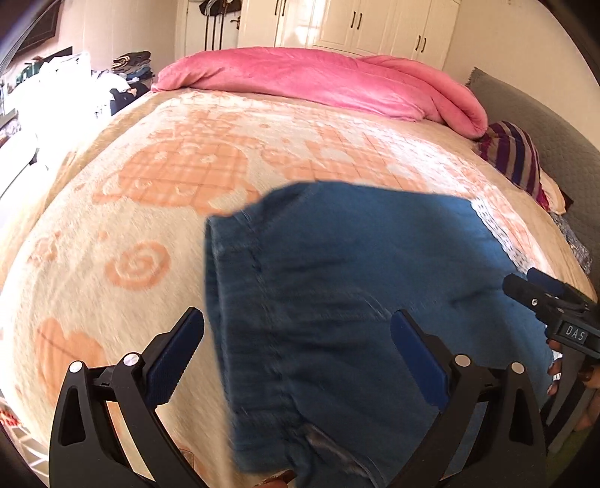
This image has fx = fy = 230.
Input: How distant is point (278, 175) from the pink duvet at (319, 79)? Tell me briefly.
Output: approx 21.5 inches
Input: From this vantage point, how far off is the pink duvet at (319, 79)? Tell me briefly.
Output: 23.8 inches from the camera.
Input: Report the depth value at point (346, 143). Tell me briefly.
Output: Around 16.7 inches.
